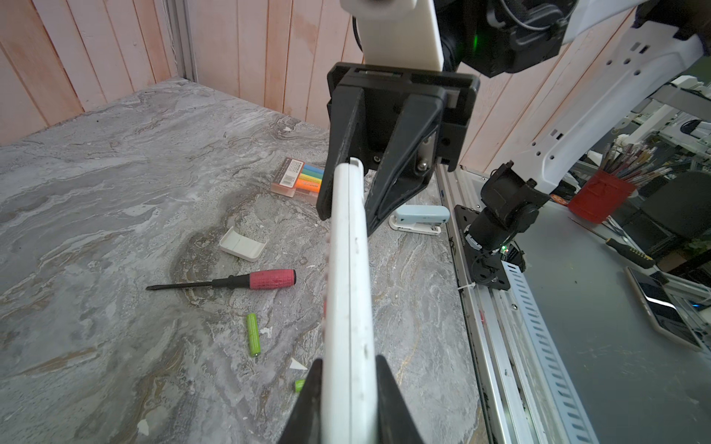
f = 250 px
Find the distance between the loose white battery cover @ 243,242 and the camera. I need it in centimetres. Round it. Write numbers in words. Thirty-five centimetres.
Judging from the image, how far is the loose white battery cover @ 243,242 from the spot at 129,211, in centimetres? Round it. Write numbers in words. Sixteen centimetres.
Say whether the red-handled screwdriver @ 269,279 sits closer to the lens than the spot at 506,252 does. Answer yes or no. Yes.
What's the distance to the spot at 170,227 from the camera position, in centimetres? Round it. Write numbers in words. Thirty-four centimetres.
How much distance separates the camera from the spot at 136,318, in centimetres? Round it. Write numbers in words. Twenty-six centimetres.
